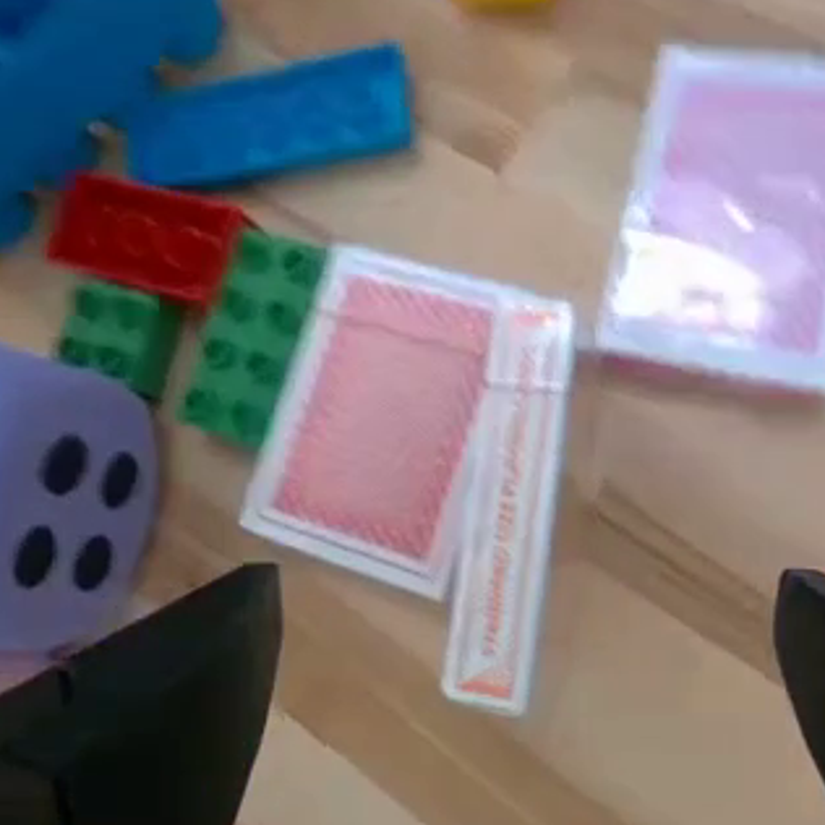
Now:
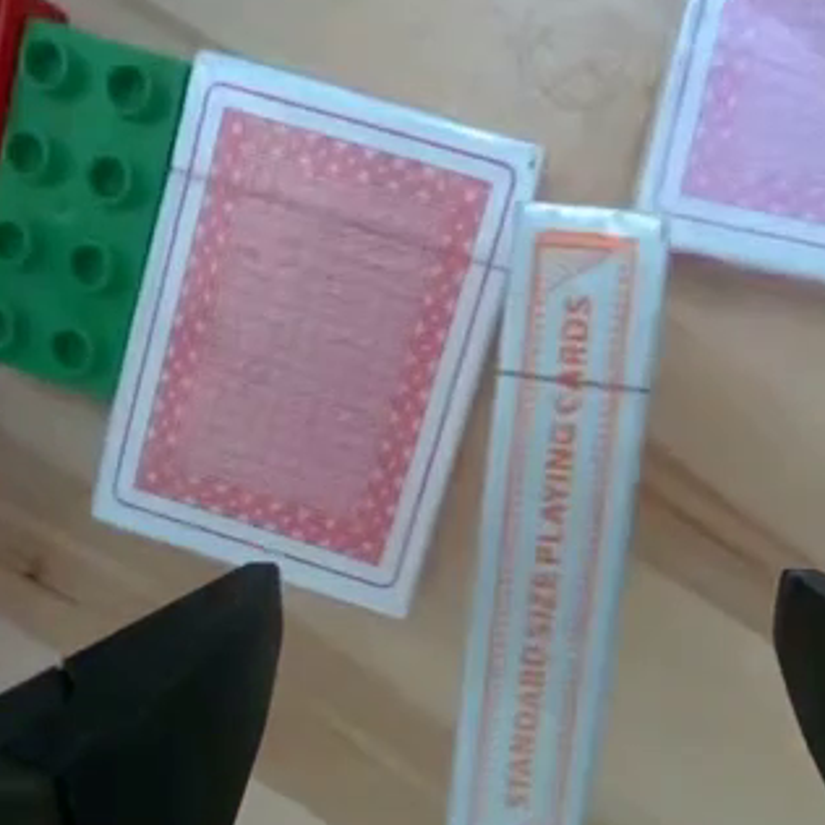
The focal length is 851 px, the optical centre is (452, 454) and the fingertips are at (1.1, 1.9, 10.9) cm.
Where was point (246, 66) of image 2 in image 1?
[367, 252]
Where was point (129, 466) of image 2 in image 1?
[267, 492]
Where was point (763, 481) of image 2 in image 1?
[702, 522]
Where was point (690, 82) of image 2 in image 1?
[626, 257]
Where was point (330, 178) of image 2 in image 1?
[409, 313]
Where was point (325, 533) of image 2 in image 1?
[390, 540]
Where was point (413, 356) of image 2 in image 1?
[454, 419]
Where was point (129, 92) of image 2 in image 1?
[294, 266]
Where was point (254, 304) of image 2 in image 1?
[357, 389]
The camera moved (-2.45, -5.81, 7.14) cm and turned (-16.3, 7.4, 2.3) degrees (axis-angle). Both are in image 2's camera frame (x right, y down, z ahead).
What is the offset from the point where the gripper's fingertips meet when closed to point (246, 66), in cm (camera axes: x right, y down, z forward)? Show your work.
Match in image 1: (367, 252)
Lens distortion: small
Corrected for the turn = (367, 252) rotated by (16.3, -7.4, -2.3) degrees = (221, -33)
Parallax in y = -33 − 66 = -99 px
Pixels from centre = -33 − 454 = -487 px
Depth = (focal length × move down − pixels from centre × move ahead) ÷ parallax = (851 × (-5.81) − (-487) × 7.14) ÷ (-99) = (-4944.31 − (-3477.18)) ÷ (-99) = -1467.13 ÷ (-99) = 14.8 cm
Right of the camera = (x − centre x) × depth ÷ focal length = (246 − 452) × 14.8 ÷ 851 = -3.6 cm
Down from the camera = (y − centre y) × depth ÷ focal length = (66 − 454) × 14.8 ÷ 851 = -6.7 cm
Offset = (right, down, depth) − fingertips = (-3.6, -6.7, 14.8) − (1.1, 1.9, 10.9) = (-4.7, -8.6, 3.9) cm
Is that point where the fingertips would close? no
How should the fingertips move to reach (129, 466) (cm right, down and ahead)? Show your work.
Match in image 1: (267, 492)
Lens distortion: small
Corrected for the turn = (267, 492) rotated by (16.3, -7.4, -2.3) degrees = (137, 253)
Parallax in y = 253 − 466 = -213 px
Pixels from centre = 253 − 454 = -201 px
Depth = (focal length × move down − pixels from centre × move ahead) ÷ parallax = (851 × (-5.81) − (-201) × 7.14) ÷ (-213) = (-4944.31 − (-1435.14)) ÷ (-213) = -3509.17 ÷ (-213) = 16.5 cm
Right of the camera = (x − centre x) × depth ÷ focal length = (129 − 452) × 16.5 ÷ 851 = -6.3 cm
Down from the camera = (y − centre y) × depth ÷ focal length = (466 − 454) × 16.5 ÷ 851 = 0.2 cm
Offset = (right, down, depth) − fingertips = (-6.3, 0.2, 16.5) − (1.1, 1.9, 10.9) = (-7.4, -1.7, 5.6) cm
Is that point where the fingertips would close? no
